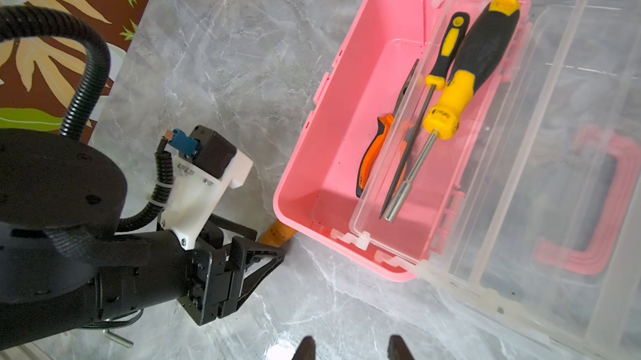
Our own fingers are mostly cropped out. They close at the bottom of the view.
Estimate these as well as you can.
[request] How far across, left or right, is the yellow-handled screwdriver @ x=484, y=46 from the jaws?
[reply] Right by 10.2cm
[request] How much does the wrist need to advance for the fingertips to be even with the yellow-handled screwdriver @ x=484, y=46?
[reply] About 15.1cm
